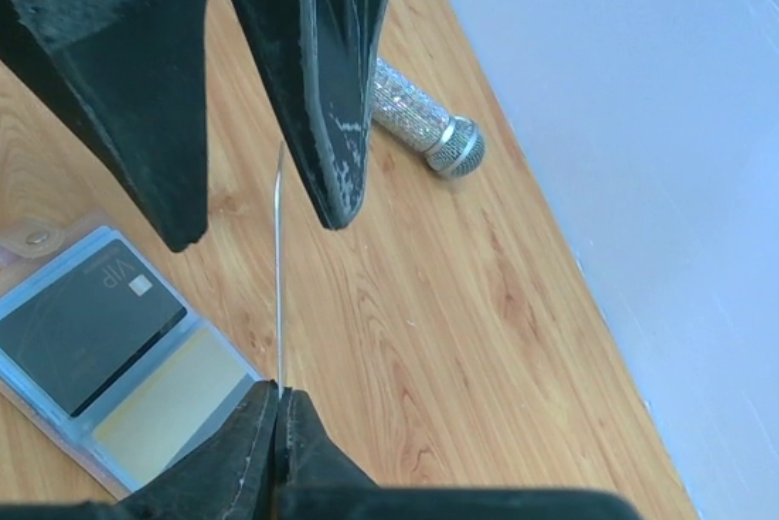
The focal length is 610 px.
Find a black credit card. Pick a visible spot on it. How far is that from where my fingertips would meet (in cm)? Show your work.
Where the fingertips would meet: pixel (279, 400), depth ≈ 14.9 cm
Black credit card: pixel (78, 333), depth ≈ 28.3 cm
Forward = object depth − fingertip depth = 28.3 − 14.9 = 13.4 cm
Right of the fingertips ≈ -9.9 cm
Down from the fingertips ≈ -1.5 cm
Total distance = √(forward² + right² + down²) = √(13.4² + (-9.9)² + (-1.5)²) = 16.7 cm
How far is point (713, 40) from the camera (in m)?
0.530
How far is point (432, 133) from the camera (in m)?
0.502
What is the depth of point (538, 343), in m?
0.537
